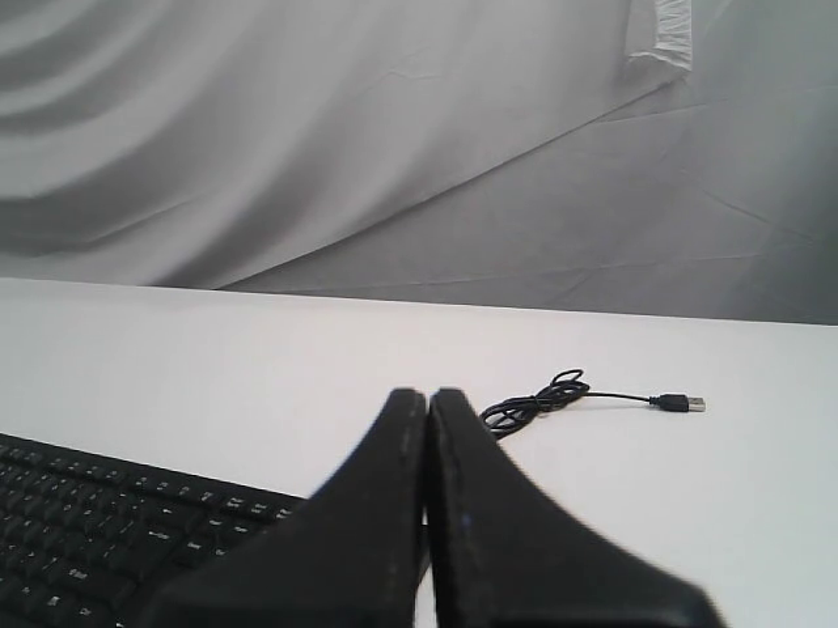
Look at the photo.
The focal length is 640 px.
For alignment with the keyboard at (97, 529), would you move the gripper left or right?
Left

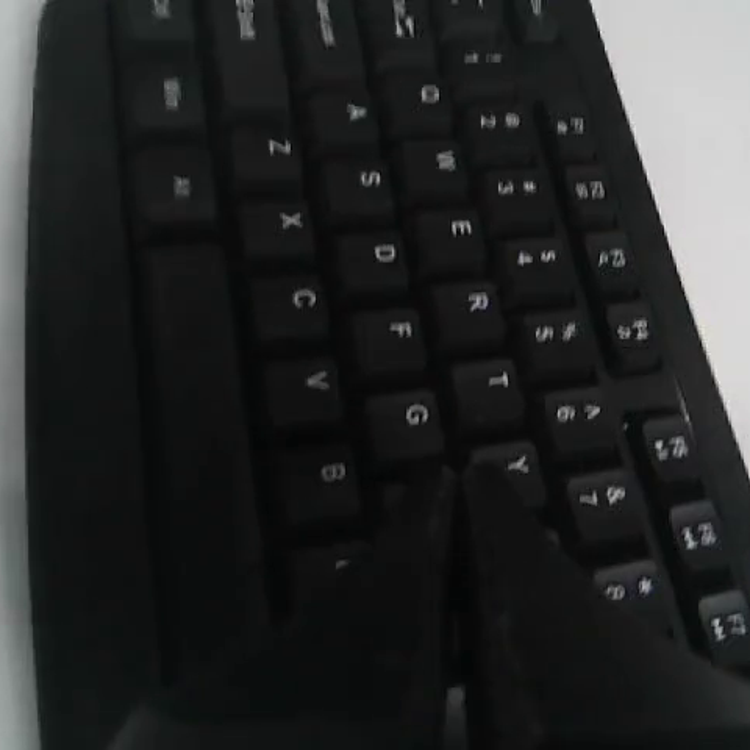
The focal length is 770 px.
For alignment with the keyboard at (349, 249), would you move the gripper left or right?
Left

